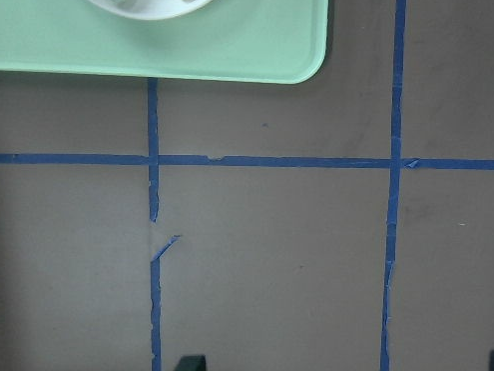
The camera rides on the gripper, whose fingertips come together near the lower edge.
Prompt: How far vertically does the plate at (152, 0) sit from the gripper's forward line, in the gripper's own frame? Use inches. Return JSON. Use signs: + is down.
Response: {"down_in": -8.5}

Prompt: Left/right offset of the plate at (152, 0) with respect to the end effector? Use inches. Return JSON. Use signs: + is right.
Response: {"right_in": -6.6}

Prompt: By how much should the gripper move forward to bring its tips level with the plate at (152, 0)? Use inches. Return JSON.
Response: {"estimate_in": 12.1}

